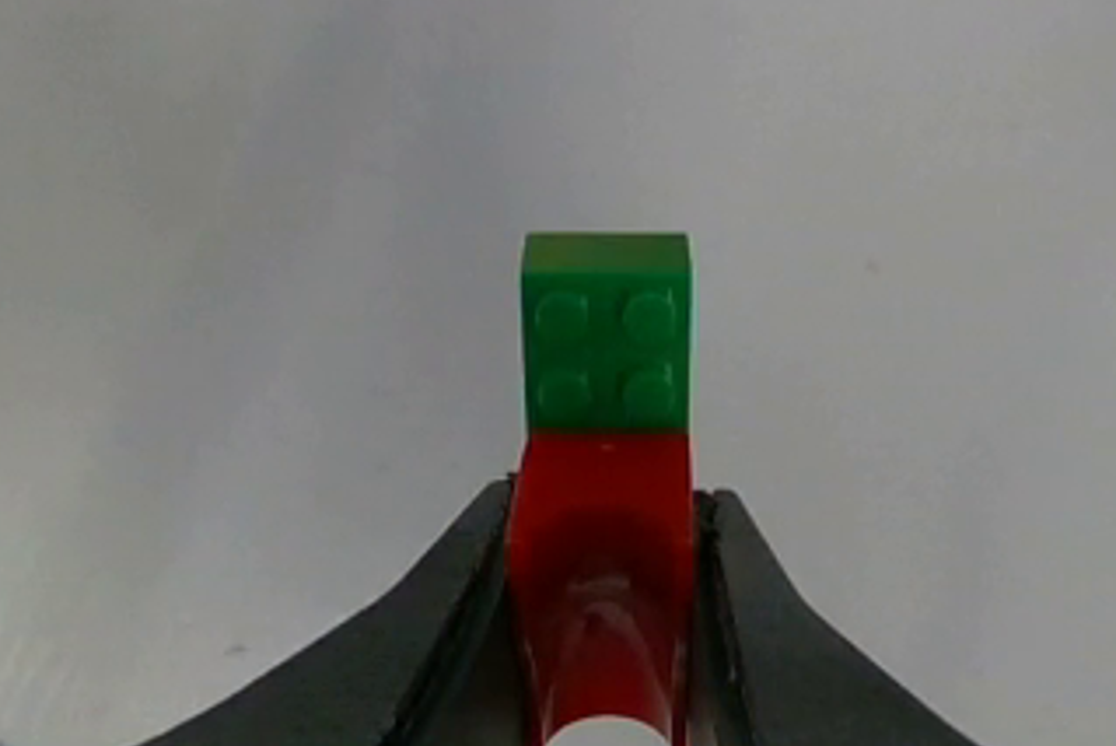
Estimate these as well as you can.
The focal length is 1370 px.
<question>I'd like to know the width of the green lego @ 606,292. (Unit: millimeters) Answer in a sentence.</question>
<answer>Measured across, the green lego @ 606,292 comes to 15 mm.</answer>
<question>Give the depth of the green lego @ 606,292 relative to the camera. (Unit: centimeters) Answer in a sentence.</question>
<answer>In this image, the depth of the green lego @ 606,292 is roughly 12.2 cm.</answer>
